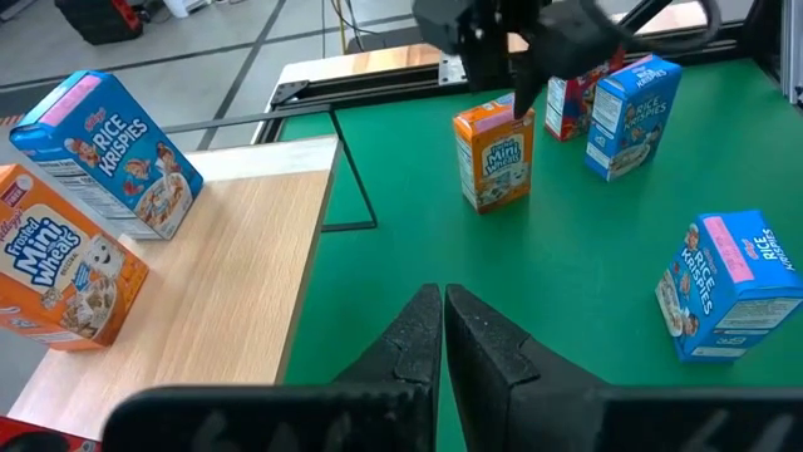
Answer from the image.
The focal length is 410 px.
> Using clock directions with 12 straight ahead, is the blue cereal box located at (88,133) nearer 3 o'clock or 9 o'clock for someone behind the camera facing the same way?
9 o'clock
> Which way should I slide the crop box to centre the orange box located at (70,274), left or right?
left
